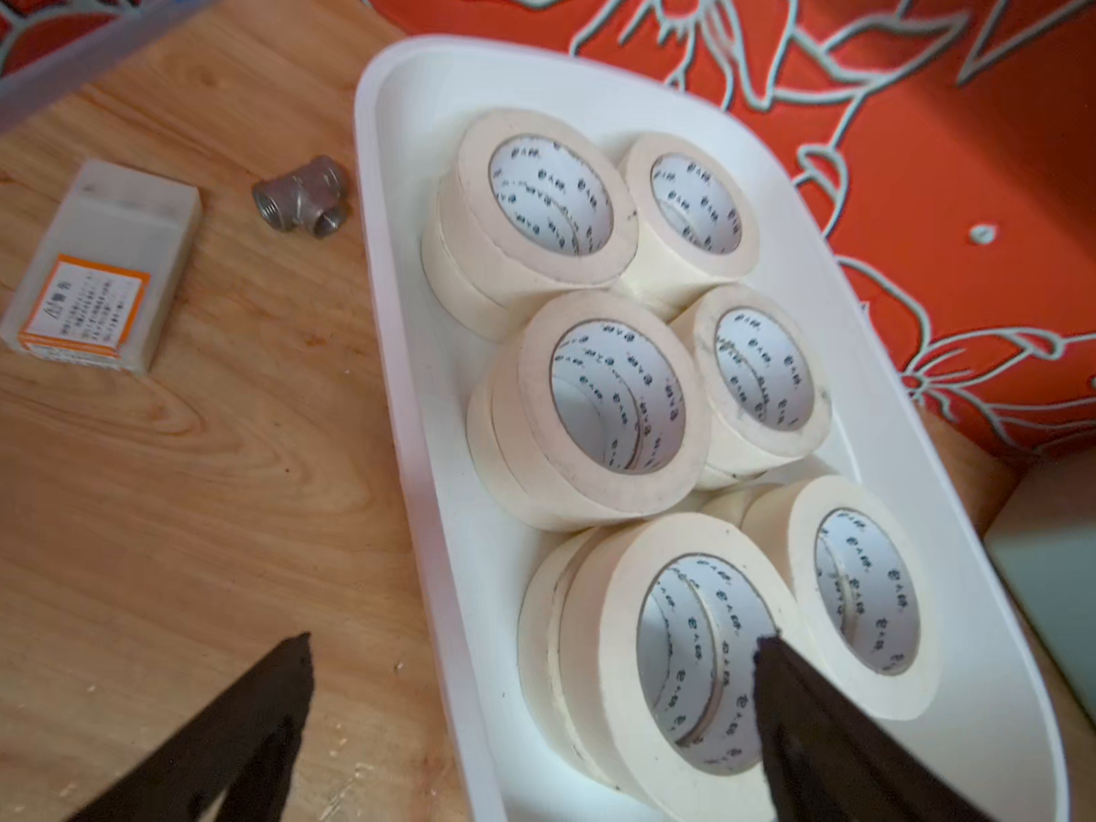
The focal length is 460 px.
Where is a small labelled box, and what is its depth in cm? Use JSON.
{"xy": [92, 301], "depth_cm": 20.6}
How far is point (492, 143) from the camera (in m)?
0.262
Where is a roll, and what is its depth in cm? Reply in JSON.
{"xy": [855, 618], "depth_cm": 27.8}
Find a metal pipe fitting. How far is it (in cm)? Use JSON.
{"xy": [302, 198], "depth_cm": 26.2}
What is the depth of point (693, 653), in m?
0.226
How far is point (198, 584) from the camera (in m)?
0.199
